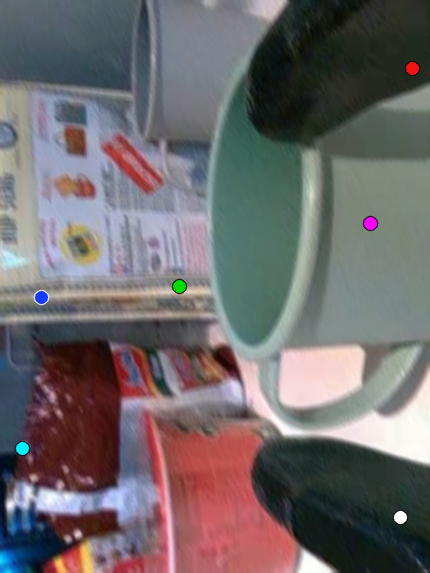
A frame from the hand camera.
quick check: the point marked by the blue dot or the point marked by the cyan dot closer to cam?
the point marked by the blue dot
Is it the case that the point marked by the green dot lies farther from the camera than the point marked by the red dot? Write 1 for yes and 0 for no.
1
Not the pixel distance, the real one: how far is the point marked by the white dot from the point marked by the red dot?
6.7 centimetres
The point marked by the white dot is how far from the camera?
6.0 centimetres
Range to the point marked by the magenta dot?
11.7 centimetres
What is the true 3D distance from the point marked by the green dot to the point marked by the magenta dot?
25.1 centimetres
